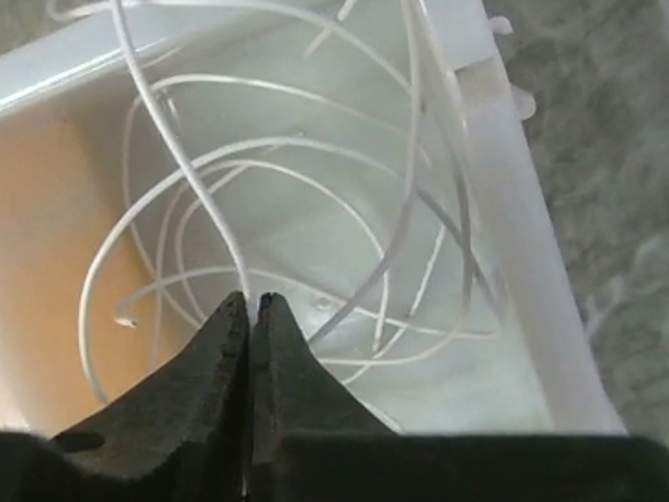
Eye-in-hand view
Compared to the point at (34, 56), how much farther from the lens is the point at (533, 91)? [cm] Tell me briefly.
That's about 7.3 centimetres.
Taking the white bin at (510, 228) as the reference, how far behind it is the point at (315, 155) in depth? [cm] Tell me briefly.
Estimated 7.4 centimetres.
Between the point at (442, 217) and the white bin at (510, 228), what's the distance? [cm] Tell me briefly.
6.9 centimetres or so.
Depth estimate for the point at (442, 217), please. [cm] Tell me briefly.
I'd estimate 19.8 centimetres.
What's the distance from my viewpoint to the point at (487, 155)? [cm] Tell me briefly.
It's roughly 12.6 centimetres from the lens.
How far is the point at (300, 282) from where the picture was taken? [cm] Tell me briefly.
The point at (300, 282) sits about 21.7 centimetres away.
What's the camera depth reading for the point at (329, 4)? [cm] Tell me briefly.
The camera is 12.2 centimetres from the point at (329, 4).
